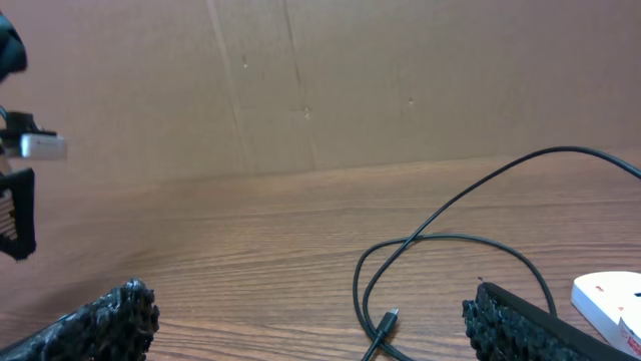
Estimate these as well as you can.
[request] what is distance of the surface at (444,115) to the camera
[reply] 57.1 cm, roughly.
[request] How far back from the lens is the surface at (39,254)?
[reply] 55.0 cm.
[request] I'd like to know how much farther the surface at (493,112) is than the surface at (397,240) from where the camera is.
[reply] 13.8 cm, approximately.
[request] Need depth of the surface at (145,49) from the camera.
[reply] Estimated at 64.0 cm.
